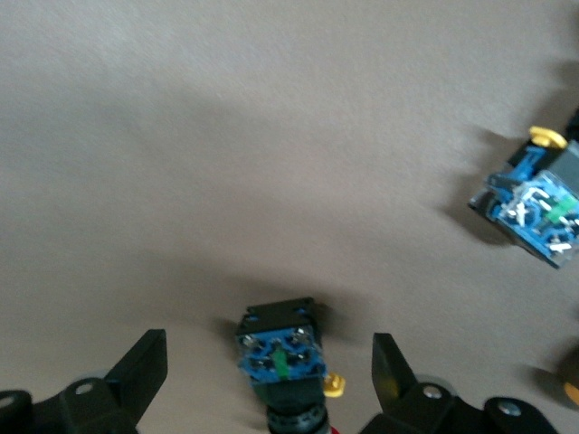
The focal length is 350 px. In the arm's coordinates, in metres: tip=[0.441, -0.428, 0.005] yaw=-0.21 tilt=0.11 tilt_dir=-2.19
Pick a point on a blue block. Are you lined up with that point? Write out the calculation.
Blue block: at (279, 352)
Going straight down, the gripper lands at: (270, 353)
Error right in the picture ≈ 0.006 m
Error up in the picture ≈ 0.010 m
Picture right, in the arm's axes = (cos(yaw), sin(yaw)) = (cos(-0.21), sin(-0.21)) = (0.978, -0.208)
Picture up, in the arm's axes = (-sin(yaw), cos(yaw)) = (0.208, 0.978)
Move = error right · picture right + error up · picture up = 0.006 · (0.978, -0.208) + 0.010 · (0.208, 0.978) = (0.008, 0.009) m
Goal = tip + move = (0.441, -0.428) + (0.008, 0.009) = (0.449, -0.419) m
Length of the move = √(0.008² + 0.009²) = 0.012 m
Lined up (within 0.02 m)? 0.012 < 0.02, so yes
